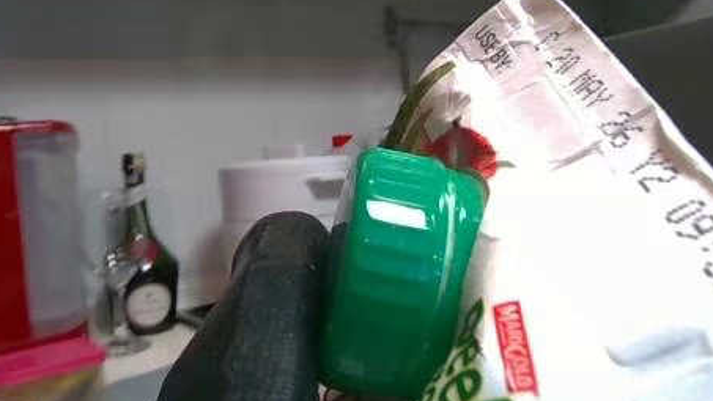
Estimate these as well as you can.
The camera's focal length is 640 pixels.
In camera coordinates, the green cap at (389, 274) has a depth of 6.8 centimeters.
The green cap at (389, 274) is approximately 1.4 centimeters in width.
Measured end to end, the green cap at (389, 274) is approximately 2.7 centimeters.
